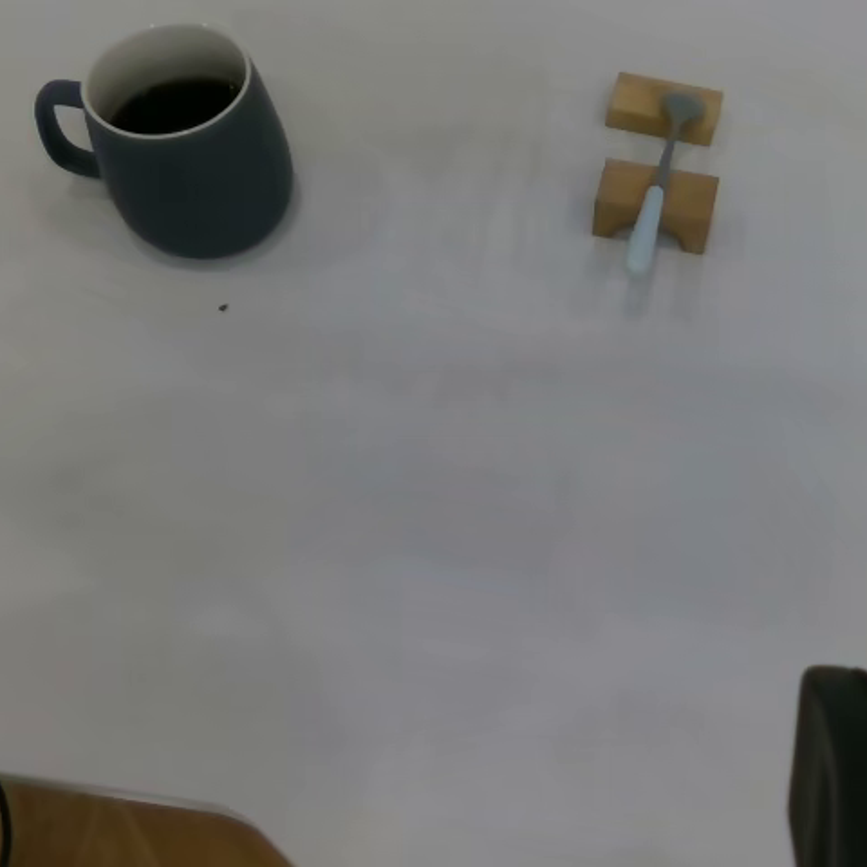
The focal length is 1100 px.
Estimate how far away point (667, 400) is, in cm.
53.4
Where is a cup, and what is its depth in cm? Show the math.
Pixel: (194, 163)
Edges: (105, 185), (272, 101)
Span in pixels = sqrt((272 - 105)^2 + (185 - 101)^2) = 187 px
Real span: about 9.1 cm
Distance from the camera = focal length * real span / span in pixels = 1100 * 9.1 / 187 = 53.5 cm
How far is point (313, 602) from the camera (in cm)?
48.1
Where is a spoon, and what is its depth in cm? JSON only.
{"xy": [651, 210], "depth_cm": 54.9}
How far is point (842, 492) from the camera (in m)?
0.510
